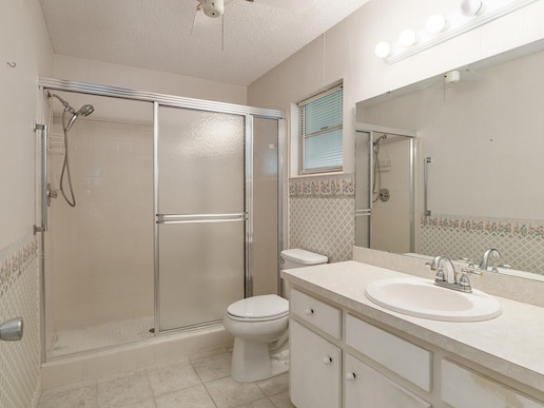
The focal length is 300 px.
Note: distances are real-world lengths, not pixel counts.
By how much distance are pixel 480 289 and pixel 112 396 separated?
7.04 ft

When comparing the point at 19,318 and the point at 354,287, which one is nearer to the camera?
the point at 19,318

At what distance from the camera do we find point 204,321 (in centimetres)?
249

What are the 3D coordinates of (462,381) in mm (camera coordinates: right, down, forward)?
(553, 516, 920)

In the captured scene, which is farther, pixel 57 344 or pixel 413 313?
pixel 57 344

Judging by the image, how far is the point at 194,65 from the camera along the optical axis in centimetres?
281

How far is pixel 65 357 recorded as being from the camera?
6.61 feet

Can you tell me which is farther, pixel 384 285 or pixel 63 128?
pixel 63 128

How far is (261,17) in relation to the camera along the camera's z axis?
205cm

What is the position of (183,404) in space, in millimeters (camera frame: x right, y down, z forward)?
(-532, 1200, 1818)

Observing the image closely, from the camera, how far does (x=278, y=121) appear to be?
276 centimetres

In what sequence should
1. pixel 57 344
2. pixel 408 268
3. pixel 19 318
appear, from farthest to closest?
1. pixel 57 344
2. pixel 408 268
3. pixel 19 318

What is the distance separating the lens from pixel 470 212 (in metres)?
1.46

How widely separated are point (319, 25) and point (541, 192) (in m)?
1.72

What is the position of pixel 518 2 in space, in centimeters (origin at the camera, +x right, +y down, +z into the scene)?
(100, -82, 126)

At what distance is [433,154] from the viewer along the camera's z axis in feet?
5.21

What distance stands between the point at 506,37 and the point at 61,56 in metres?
3.09

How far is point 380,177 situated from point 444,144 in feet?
1.41

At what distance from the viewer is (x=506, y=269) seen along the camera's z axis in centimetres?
133

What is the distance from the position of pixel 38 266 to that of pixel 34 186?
519 millimetres

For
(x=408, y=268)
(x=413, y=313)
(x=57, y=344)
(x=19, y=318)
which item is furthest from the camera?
(x=57, y=344)

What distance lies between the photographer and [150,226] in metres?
2.90

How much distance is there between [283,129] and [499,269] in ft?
6.32
